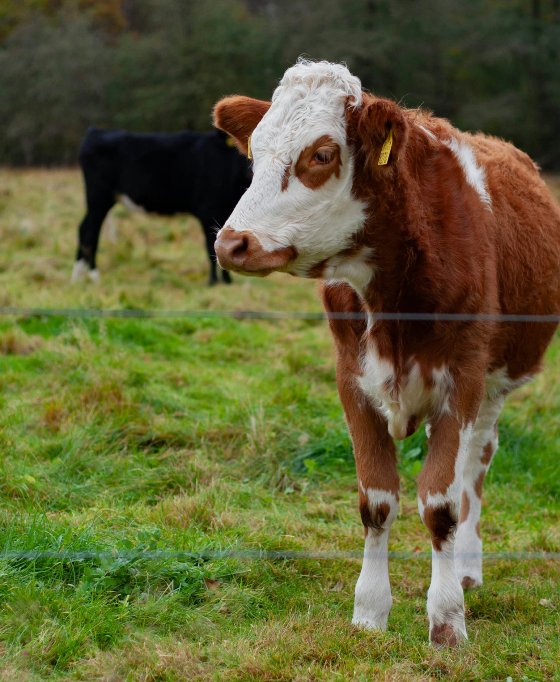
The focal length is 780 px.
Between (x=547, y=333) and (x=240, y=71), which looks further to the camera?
(x=240, y=71)

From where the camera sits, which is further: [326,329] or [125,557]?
[326,329]

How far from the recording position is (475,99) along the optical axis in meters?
28.6

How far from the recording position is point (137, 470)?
4.09 metres

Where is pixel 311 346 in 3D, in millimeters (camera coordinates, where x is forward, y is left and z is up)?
(6673, -268, -50)

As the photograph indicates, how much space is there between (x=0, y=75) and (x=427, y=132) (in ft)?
96.0

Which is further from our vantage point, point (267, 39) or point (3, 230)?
point (267, 39)

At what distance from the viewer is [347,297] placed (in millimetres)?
3075

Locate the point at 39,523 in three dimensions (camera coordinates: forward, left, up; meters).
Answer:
(3.22, 1.00, -0.76)

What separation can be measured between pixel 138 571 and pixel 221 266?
51.1 inches

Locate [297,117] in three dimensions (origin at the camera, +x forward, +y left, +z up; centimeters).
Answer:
(264, -6, 75)

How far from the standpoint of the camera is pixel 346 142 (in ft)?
8.67

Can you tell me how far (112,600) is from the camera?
2.87 metres

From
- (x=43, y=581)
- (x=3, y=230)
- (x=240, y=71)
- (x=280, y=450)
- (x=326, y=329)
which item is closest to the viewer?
(x=43, y=581)

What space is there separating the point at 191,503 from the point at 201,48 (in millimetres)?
26690

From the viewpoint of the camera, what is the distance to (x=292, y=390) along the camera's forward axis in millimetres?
5189

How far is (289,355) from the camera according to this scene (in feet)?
19.8

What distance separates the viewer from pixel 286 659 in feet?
8.53

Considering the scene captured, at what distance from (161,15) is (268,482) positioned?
92.7 feet

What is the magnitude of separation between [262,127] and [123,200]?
8146mm

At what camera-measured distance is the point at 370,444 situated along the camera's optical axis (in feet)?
10.2

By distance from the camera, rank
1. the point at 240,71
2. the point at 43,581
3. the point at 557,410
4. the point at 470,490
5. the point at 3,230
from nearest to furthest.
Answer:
the point at 43,581 < the point at 470,490 < the point at 557,410 < the point at 3,230 < the point at 240,71

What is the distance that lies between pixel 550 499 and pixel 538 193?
1725 mm
